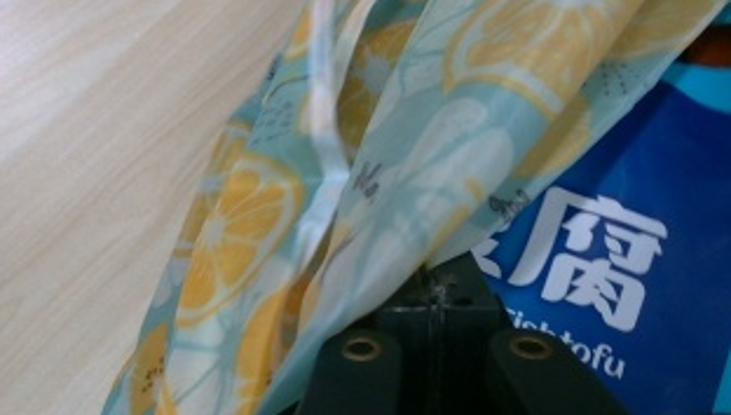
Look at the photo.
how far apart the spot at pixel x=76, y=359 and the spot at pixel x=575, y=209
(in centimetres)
18.2cm
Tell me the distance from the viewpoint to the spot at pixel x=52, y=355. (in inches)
7.2in
